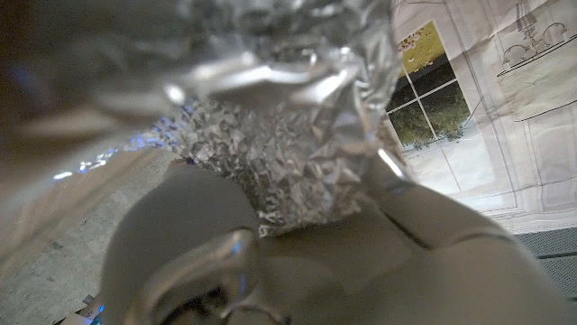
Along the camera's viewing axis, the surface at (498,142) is 18.3 in out.
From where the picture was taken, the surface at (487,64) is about 16.2 in away.
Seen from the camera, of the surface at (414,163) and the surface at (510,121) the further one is the surface at (414,163).
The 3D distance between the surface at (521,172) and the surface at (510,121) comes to 5.9 in.
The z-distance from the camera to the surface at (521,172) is 19.5 in.
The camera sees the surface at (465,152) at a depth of 19.6 in.
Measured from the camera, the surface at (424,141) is 20.6 in away.
